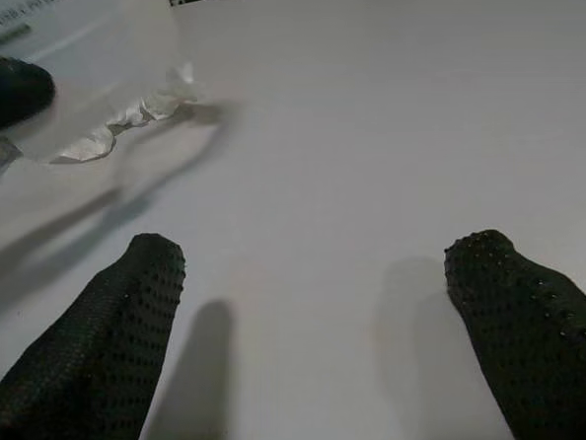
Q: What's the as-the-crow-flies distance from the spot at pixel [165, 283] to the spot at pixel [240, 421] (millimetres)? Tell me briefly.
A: About 37 millimeters.
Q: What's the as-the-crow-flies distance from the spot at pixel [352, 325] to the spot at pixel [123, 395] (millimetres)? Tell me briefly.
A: About 59 millimeters.
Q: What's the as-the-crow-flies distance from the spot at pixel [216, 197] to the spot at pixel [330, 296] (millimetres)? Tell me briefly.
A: About 72 millimeters.
